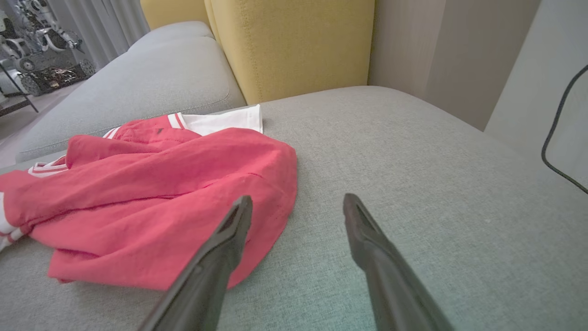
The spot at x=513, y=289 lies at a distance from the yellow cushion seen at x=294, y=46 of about 501mm.
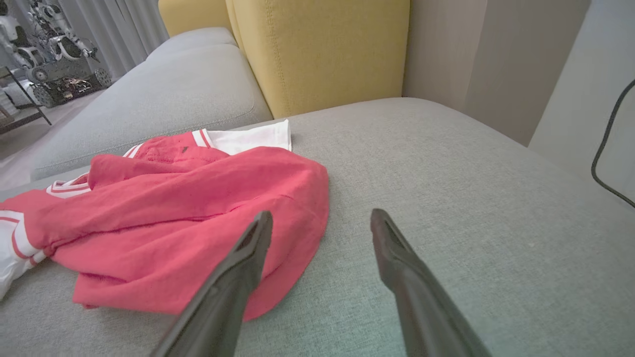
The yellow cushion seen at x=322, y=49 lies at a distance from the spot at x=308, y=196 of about 391mm.
